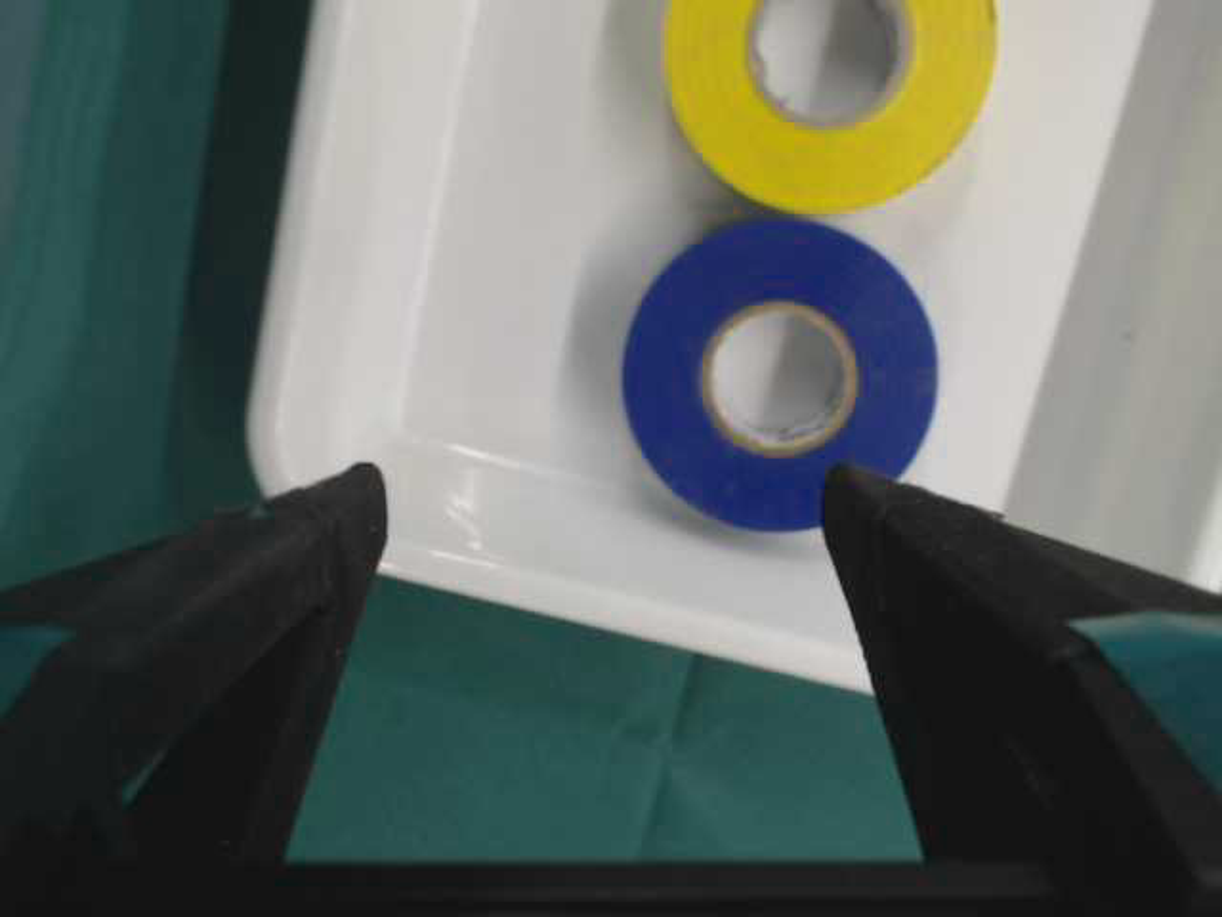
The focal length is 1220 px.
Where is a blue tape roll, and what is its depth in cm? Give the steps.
Location: (808, 266)
Edge pixels: (645, 456), (909, 288)
Size in pixels = sqrt((909 - 645)^2 + (456 - 288)^2) = 313 px
Actual size ≈ 7.3 cm
Distance = focal length * actual size / size in pixels = 1220 * 7.3 / 313 = 28.5 cm
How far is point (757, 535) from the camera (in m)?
0.30
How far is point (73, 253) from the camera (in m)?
0.31
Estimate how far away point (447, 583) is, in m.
0.27
